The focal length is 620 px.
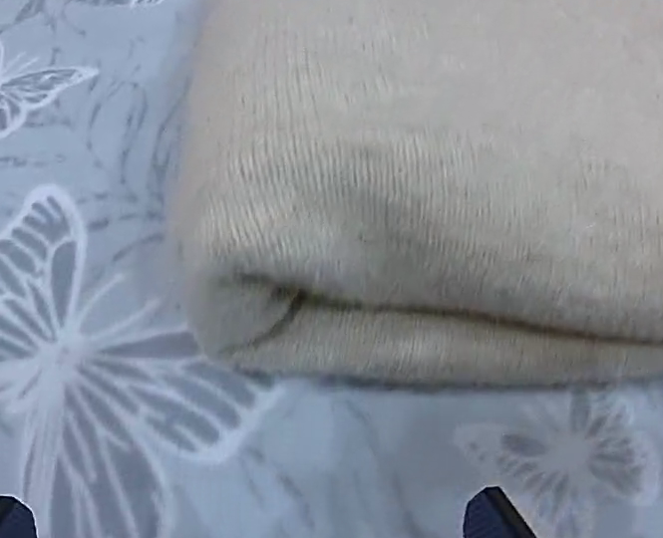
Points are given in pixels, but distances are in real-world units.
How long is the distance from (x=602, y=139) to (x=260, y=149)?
108 mm

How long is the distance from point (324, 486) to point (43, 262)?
0.448 feet

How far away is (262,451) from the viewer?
17.7 cm

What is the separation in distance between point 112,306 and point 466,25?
0.168 metres

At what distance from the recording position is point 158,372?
7.54 inches

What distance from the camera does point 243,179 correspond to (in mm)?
152

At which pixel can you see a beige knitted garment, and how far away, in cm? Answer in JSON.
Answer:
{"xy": [479, 178], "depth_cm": 15.6}

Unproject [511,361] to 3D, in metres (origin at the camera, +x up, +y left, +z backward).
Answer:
(-0.028, -0.057, -0.185)

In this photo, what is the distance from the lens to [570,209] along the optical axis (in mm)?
162

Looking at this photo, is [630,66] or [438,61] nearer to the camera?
[438,61]

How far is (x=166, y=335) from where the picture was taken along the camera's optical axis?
0.201 metres

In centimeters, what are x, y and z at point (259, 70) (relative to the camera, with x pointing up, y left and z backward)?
(6.1, 2.1, -18.1)

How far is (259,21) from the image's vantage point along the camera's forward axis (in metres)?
0.205

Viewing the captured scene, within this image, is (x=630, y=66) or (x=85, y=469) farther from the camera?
(x=630, y=66)

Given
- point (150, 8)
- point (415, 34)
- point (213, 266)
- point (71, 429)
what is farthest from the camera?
point (150, 8)

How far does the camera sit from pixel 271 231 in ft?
0.486

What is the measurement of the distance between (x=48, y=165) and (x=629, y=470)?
0.868 feet

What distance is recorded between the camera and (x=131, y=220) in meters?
0.234
